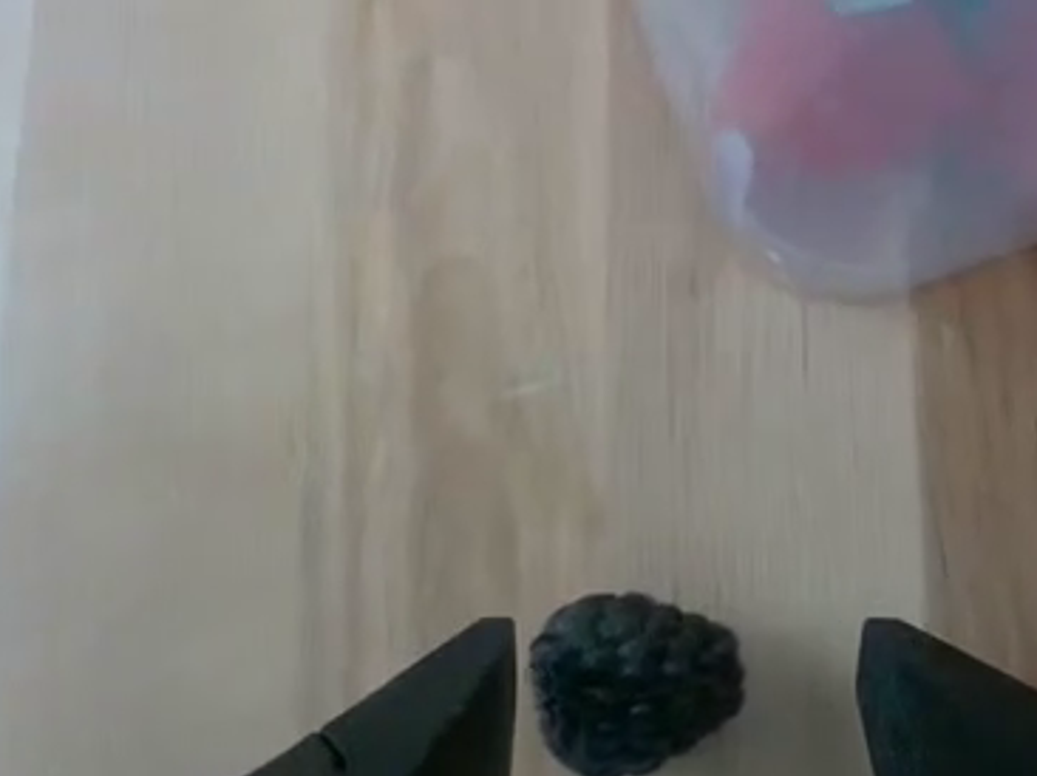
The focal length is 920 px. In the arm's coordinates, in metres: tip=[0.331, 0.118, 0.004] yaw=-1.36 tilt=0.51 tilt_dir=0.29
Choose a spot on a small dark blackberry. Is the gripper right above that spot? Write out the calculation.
Small dark blackberry: pixel (636, 664)
Where the gripper would land: (705, 667)
Offset right in the picture ~ -0.008 m
Offset up in the picture ~ 0.001 m
Picture right, in the arm's axes = (cos(yaw), sin(yaw)) = (cos(-1.36), sin(-1.36)) = (0.209, -0.978)
Picture up, in the arm's axes = (-sin(yaw), cos(yaw)) = (0.978, 0.209)
Move = offset right * picture right + offset up * picture up = -0.008 * (0.209, -0.978) + 0.001 * (0.978, 0.209) = (-0.001, 0.008) m
Goal = tip + move = (0.331, 0.118) + (-0.001, 0.008) = (0.330, 0.126) m
Length of the move = sqrt((-0.001)**2 + 0.008**2) = 0.008 m
Lined up (within 0.02 m)? 0.008 < 0.02, so yes
